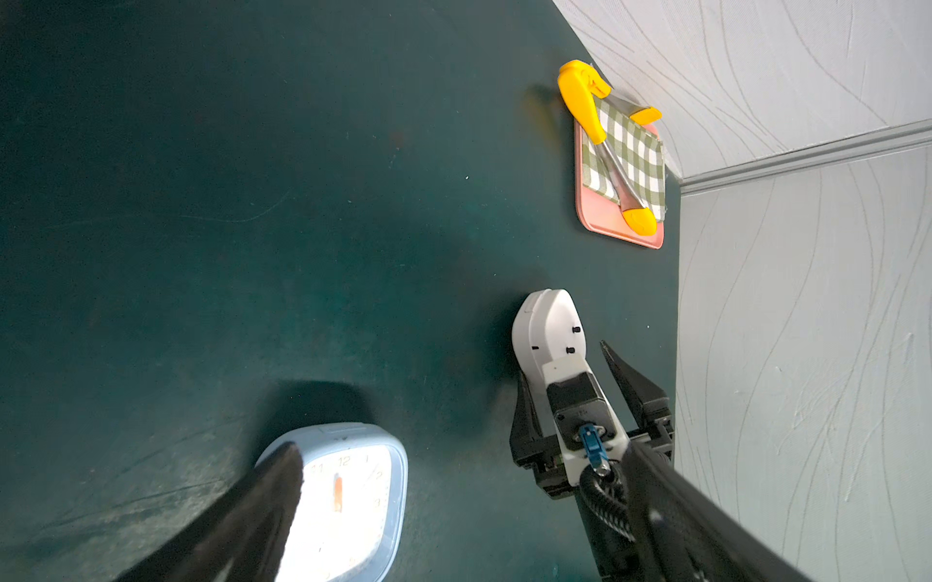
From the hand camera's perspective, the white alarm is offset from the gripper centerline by 13.3 centimetres down.
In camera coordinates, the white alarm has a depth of 20.1 centimetres.
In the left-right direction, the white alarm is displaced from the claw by 7.3 centimetres to the left.
